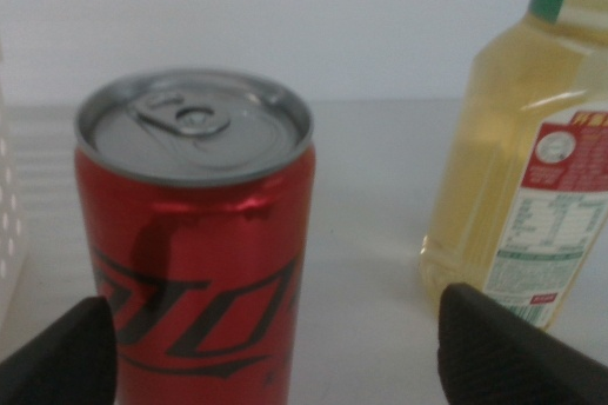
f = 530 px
the juice bottle left or right of hand: right
fingertip-to-can lateral offset: left 0.02 meters
the juice bottle offset from fingertips along pointing direction: 0.09 meters
